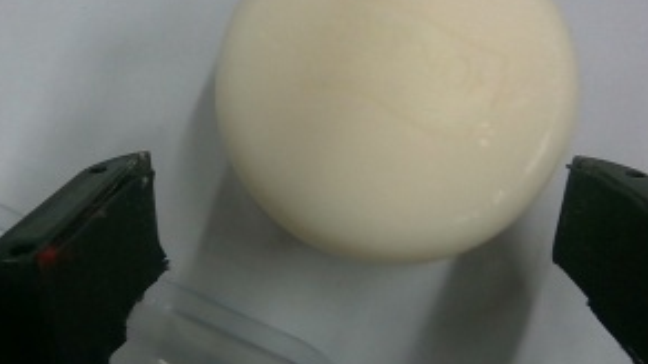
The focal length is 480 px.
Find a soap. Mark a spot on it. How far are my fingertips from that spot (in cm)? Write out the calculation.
Where the fingertips would meet: at (354, 196), depth ~ 11.4 cm
Soap: at (393, 87), depth ~ 8.1 cm
Forward = object depth - fingertip depth = 8.1 - 11.4 = -3.3 cm
Right of the fingertips ~ 0.4 cm
Down from the fingertips ~ -2.0 cm
Distance = sqrt(forward**2 + right**2 + down**2) = sqrt((-3.3)**2 + 0.4**2 + (-2.0)**2) = 3.9 cm
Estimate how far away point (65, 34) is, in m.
0.128
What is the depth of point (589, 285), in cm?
8.4
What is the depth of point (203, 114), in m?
0.123
